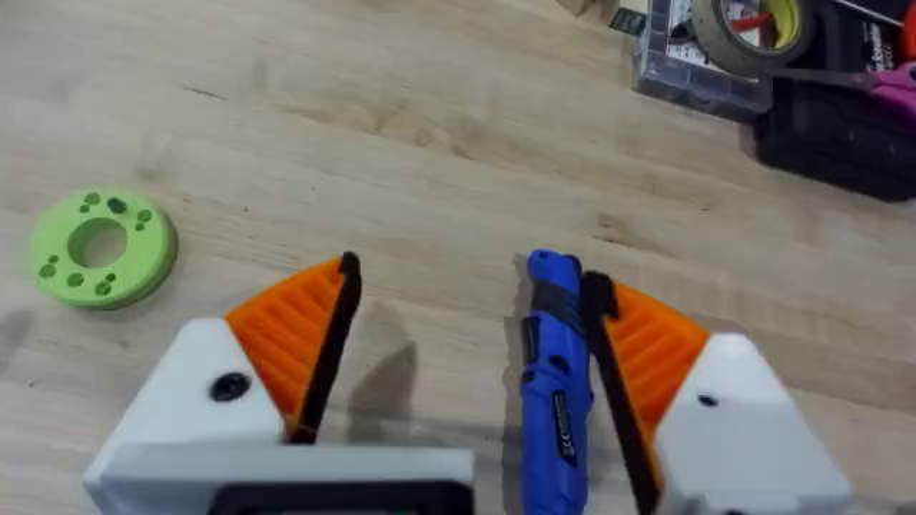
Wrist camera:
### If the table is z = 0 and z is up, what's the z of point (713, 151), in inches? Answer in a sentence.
It's 0.0 in up.

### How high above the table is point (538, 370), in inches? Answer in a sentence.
It's 1.4 in up.

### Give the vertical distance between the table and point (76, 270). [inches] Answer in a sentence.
It's 0.8 in up.

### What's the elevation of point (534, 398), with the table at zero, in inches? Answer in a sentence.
Its height is 1.4 in.

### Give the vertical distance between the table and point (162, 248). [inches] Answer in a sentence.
It's 0.7 in up.

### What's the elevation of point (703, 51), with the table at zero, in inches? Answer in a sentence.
Its height is 1.4 in.

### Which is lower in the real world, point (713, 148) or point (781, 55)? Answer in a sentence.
It's point (713, 148).

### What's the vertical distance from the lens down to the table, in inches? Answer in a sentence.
It's 15.8 in up.

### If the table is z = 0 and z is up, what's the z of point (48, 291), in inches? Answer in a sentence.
It's 0.7 in up.

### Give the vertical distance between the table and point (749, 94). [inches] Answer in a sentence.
It's 1.3 in up.

